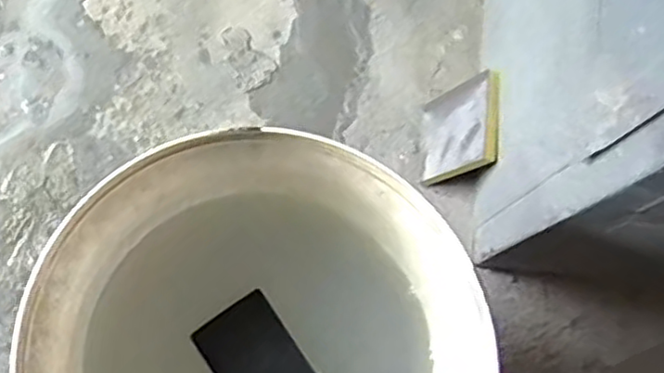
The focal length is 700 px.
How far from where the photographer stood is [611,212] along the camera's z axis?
20.25 inches

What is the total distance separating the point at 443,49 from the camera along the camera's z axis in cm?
82.9

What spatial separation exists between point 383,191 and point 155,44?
472mm

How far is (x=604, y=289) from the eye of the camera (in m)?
0.757

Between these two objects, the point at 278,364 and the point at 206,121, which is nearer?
the point at 278,364

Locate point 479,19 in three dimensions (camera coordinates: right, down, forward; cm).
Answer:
(16.6, -19.0, 82.9)

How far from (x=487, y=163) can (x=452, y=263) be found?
23.8 centimetres

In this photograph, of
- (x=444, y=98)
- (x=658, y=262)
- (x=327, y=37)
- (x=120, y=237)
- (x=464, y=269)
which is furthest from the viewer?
(x=327, y=37)

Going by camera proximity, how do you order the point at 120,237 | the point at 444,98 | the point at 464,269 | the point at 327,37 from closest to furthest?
the point at 464,269
the point at 120,237
the point at 444,98
the point at 327,37

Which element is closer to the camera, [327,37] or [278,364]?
[278,364]

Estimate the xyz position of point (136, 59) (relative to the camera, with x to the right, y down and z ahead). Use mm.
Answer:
(-240, -156, 847)

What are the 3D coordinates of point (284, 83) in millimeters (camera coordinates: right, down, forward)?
(-58, -122, 839)

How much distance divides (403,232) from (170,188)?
0.179 metres

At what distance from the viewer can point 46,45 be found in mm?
840

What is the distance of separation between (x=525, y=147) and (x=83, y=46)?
536 mm

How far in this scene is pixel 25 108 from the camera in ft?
2.688

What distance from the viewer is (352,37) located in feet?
2.861

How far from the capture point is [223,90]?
849 millimetres

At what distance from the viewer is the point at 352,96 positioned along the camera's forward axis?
850 millimetres

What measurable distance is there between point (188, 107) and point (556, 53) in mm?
436

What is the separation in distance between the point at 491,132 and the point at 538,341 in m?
0.228

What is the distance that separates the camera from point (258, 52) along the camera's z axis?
857mm

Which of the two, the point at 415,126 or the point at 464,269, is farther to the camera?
the point at 415,126
